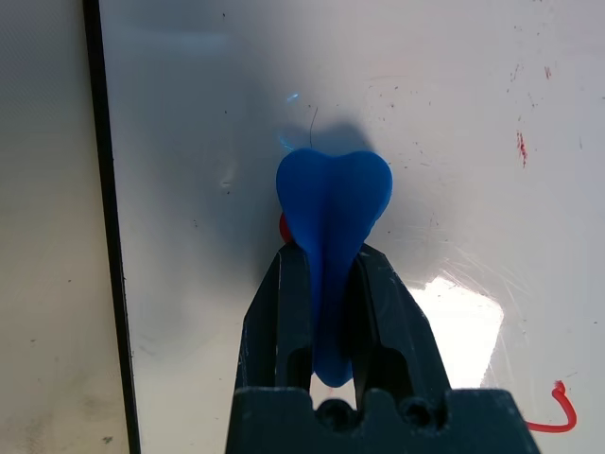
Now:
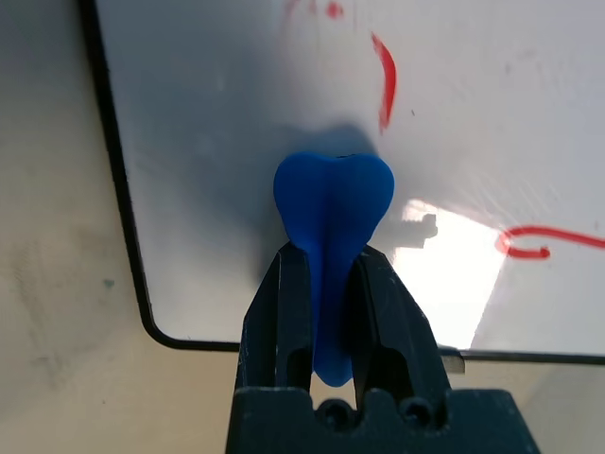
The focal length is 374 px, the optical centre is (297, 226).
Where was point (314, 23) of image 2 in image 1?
hidden
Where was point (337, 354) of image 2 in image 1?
moved
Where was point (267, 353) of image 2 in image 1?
on the gripper
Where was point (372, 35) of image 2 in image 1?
hidden
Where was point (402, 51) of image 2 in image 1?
hidden
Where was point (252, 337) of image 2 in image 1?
on the gripper
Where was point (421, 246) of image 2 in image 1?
hidden
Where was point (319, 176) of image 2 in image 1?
moved
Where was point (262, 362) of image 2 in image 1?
on the gripper
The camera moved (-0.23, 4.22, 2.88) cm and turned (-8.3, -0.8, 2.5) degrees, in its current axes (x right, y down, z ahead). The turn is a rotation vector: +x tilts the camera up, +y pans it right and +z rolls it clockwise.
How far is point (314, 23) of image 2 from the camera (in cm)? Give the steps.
Same point in image 1: hidden, so can't triangulate
Depth ~ 10.5 cm
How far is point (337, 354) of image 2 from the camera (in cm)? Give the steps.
Same point in image 1: it moved, so can't triangulate
Depth ~ 11.4 cm
